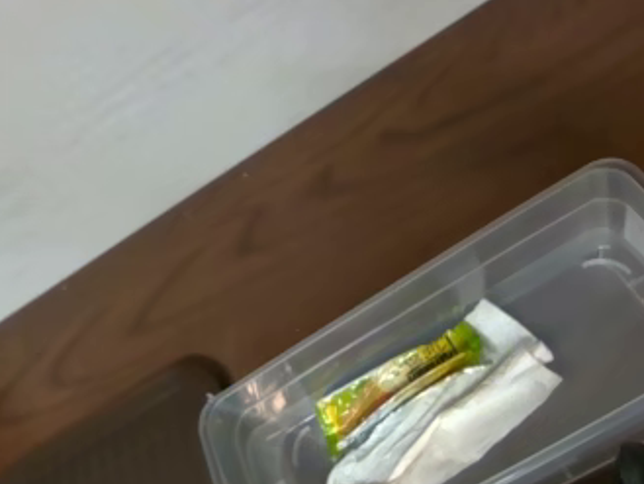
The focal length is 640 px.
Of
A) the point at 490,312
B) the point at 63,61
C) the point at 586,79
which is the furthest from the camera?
the point at 586,79

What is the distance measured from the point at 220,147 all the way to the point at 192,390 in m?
0.234

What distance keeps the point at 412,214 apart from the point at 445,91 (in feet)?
0.402

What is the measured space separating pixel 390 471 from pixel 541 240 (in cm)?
18.7

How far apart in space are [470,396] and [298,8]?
0.338m

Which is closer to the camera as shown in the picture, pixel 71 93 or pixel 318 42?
pixel 71 93

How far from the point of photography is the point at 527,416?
43.0cm

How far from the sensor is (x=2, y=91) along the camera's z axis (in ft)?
1.615

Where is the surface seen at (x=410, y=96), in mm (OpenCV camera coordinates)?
(80, -132, 591)

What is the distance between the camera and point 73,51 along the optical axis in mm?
491

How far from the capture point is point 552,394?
43.1 cm

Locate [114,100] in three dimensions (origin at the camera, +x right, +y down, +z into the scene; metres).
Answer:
(-0.177, -0.120, 0.536)

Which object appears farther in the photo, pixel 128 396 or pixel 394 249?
pixel 128 396

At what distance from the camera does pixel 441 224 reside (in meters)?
0.524

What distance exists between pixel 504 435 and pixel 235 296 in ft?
0.856

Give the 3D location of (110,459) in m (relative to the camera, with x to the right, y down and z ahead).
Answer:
(-0.190, 0.196, 0.554)

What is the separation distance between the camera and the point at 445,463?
429 millimetres

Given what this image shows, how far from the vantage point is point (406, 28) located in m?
0.593

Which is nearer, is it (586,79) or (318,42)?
(586,79)

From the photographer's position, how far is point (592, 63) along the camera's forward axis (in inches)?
20.87

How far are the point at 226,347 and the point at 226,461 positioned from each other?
0.155m

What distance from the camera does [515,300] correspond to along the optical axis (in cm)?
46.7

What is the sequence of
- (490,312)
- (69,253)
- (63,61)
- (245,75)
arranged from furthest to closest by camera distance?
(69,253) > (245,75) > (63,61) > (490,312)
